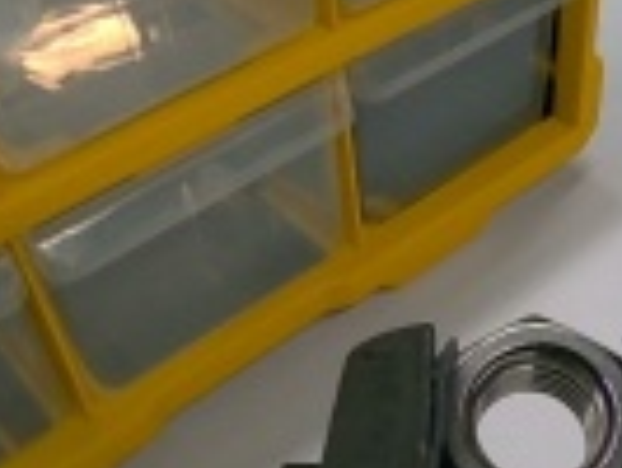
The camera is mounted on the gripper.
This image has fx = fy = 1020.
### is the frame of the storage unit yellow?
Yes, it's yellow.

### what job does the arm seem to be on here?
Probably sorting hardware into bins.

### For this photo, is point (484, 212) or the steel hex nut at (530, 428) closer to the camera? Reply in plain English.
I'd say the steel hex nut at (530, 428).

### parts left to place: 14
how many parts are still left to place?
There are 14 parts left to place.

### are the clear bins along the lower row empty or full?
They look empty.

